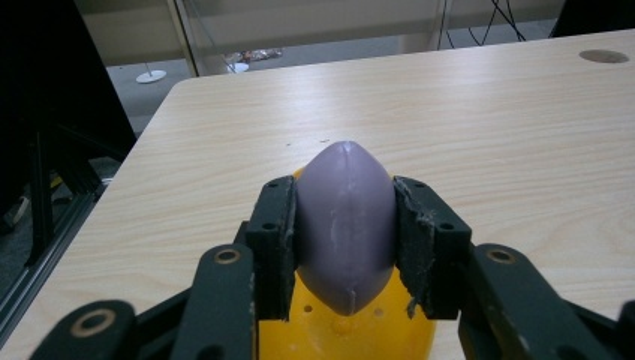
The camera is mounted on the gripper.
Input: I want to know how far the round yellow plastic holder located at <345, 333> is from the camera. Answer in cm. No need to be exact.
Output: That's 13 centimeters.
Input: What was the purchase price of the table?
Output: The photo cannot show that.
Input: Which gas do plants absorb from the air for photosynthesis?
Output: Carbon dioxide.
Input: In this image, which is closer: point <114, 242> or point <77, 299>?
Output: That's point <77, 299>.
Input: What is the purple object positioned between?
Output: The two black gripper fingers.
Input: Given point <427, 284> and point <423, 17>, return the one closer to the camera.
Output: point <427, 284>
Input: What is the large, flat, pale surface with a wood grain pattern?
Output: A tabletop.
